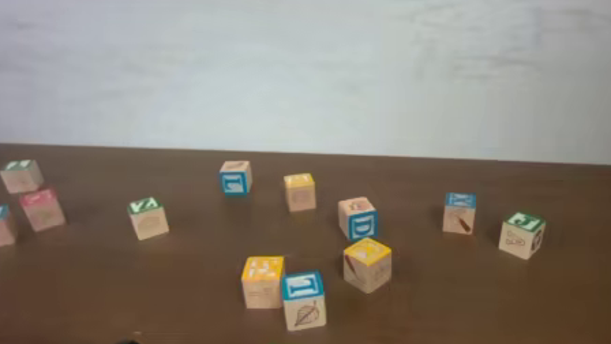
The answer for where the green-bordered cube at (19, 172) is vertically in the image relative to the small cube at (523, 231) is up.
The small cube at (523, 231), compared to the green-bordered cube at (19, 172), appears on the right side in the image.
